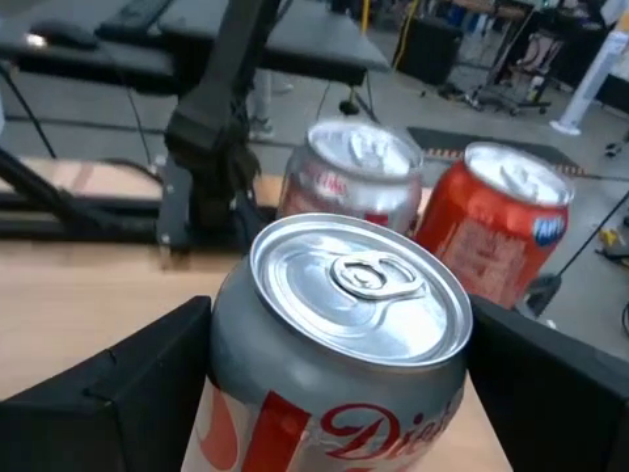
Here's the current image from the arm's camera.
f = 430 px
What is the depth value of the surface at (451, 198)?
roughly 207 millimeters
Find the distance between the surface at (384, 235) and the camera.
roughly 113 millimeters
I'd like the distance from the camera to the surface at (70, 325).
roughly 389 millimeters
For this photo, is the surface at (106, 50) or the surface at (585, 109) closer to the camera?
the surface at (106, 50)
